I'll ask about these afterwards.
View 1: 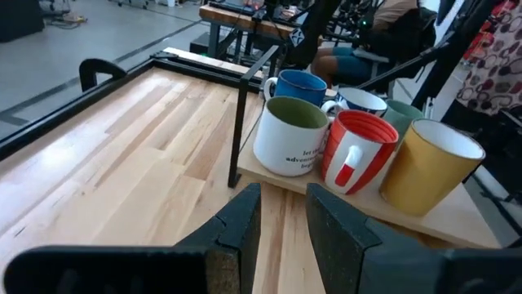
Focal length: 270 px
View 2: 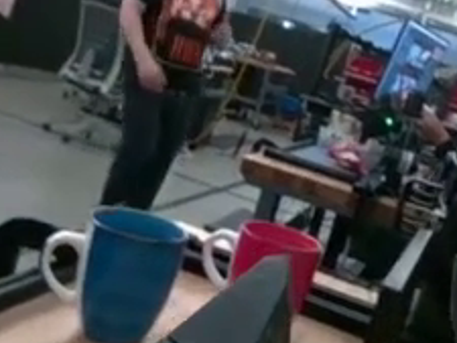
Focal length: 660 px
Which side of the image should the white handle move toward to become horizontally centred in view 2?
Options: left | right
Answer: right
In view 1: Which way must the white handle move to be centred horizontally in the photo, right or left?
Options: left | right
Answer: left
